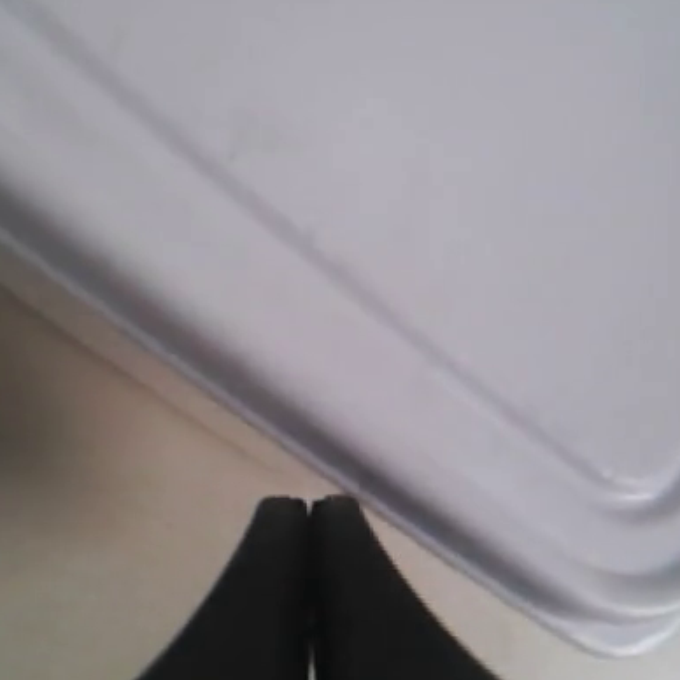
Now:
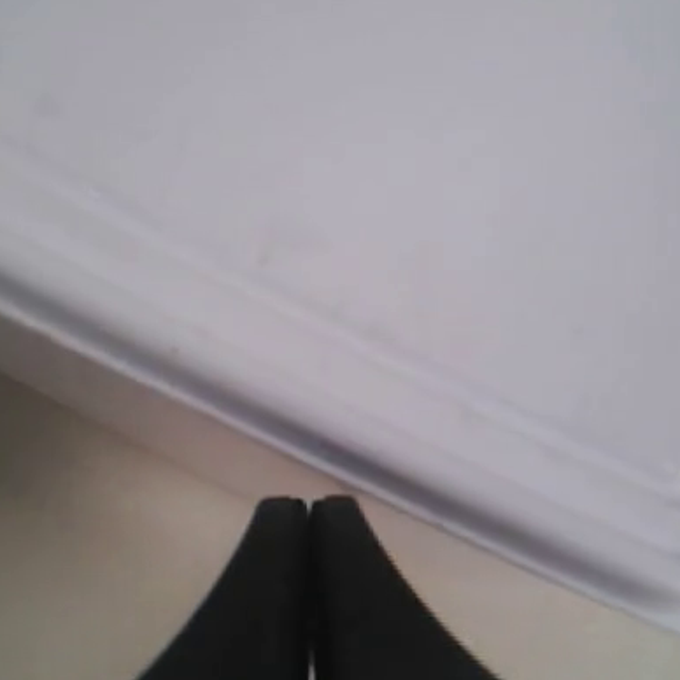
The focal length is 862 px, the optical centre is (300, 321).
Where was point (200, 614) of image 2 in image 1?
on the gripper
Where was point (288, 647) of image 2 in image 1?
on the gripper
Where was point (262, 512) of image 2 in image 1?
on the gripper
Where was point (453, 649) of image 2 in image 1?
on the gripper
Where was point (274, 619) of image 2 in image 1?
on the gripper
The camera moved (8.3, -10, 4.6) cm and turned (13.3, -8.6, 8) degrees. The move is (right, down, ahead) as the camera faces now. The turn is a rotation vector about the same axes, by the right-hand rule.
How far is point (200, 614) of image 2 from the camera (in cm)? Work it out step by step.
In image 1: it moves with the camera, so can't triangulate
Estimated depth ~ 8.5 cm
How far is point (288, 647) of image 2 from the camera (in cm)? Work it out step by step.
In image 1: it moves with the camera, so can't triangulate
Estimated depth ~ 8.0 cm
